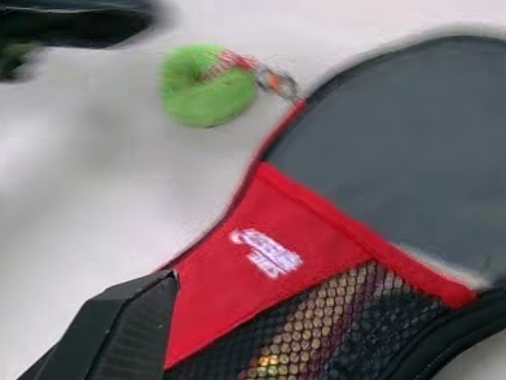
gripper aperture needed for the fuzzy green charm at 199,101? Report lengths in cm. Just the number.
6.0
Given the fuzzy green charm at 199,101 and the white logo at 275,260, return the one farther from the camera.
fuzzy green charm
